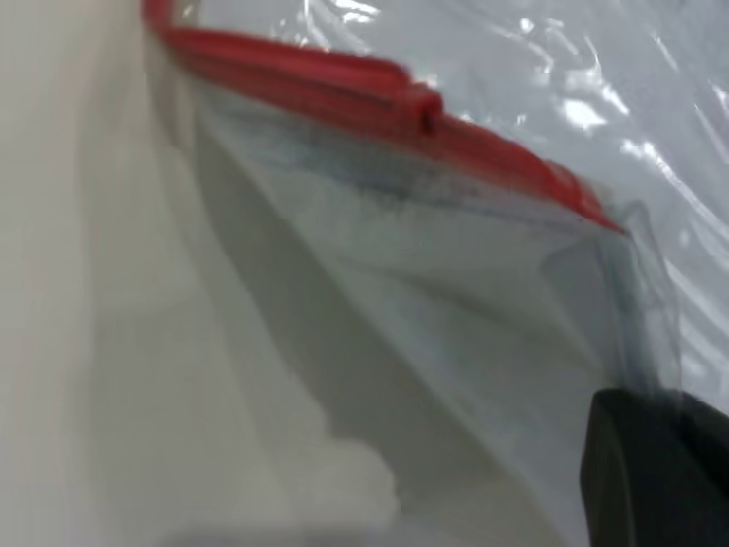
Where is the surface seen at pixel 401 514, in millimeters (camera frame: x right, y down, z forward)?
(8, 65, 194)

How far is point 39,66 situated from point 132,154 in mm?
43

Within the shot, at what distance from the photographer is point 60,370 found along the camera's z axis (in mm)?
195

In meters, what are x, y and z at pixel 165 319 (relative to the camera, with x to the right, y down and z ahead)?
(-0.060, 0.011, 0.203)

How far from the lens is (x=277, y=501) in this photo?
0.192 meters

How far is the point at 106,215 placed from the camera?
0.212 m

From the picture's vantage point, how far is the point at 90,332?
0.199 m

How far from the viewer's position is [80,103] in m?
0.223

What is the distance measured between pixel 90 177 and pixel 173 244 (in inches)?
1.33

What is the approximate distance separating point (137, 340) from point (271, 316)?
0.126ft

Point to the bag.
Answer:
[457, 286]

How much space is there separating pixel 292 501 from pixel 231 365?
0.042 meters

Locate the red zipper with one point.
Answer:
(342, 97)

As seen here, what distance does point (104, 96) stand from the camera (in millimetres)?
225

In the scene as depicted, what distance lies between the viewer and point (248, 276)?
0.212 m

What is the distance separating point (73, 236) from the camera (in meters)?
0.209
